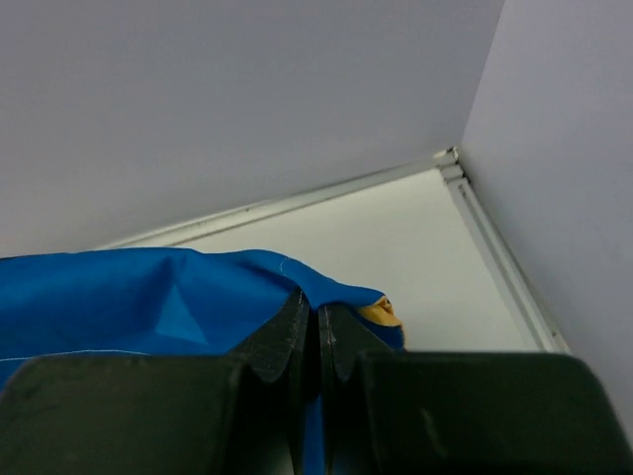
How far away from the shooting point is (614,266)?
41.9 centimetres

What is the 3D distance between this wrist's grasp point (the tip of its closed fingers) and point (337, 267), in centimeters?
47.8

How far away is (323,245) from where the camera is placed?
0.646 metres

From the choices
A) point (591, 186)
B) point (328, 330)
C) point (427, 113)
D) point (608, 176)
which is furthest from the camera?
point (427, 113)

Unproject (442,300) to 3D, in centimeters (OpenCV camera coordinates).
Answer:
(19.3, 9.6, 58.1)

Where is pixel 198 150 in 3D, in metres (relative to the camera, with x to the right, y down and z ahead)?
(-0.163, -0.121, 0.551)

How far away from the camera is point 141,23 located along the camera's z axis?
0.374m

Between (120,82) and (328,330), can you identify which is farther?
(120,82)

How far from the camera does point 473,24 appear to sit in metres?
0.474

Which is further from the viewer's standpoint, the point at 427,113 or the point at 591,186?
the point at 427,113

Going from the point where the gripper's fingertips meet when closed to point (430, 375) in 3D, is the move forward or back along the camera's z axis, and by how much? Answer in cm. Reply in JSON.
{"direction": "back", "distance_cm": 11.6}

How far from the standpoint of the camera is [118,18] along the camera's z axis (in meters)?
0.365

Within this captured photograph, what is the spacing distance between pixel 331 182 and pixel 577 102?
392 mm

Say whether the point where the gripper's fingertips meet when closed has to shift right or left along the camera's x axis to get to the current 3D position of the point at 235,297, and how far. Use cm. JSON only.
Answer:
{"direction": "left", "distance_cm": 3.5}

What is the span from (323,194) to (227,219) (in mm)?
178

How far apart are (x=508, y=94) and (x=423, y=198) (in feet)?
0.676

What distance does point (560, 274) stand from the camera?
1.699ft

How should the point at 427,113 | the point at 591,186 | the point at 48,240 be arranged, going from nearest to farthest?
the point at 591,186 → the point at 427,113 → the point at 48,240

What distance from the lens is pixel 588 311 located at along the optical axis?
18.98 inches

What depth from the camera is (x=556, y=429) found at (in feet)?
0.097

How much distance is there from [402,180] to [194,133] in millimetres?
357

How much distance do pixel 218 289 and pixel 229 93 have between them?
0.364m

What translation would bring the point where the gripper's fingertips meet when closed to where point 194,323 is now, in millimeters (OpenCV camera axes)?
(-57, 21, 38)

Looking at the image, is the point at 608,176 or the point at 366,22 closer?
the point at 608,176

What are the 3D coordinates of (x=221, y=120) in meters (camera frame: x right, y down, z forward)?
(-0.121, -0.152, 0.511)

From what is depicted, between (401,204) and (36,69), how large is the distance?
0.521 meters

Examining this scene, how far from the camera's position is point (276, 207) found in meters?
0.700
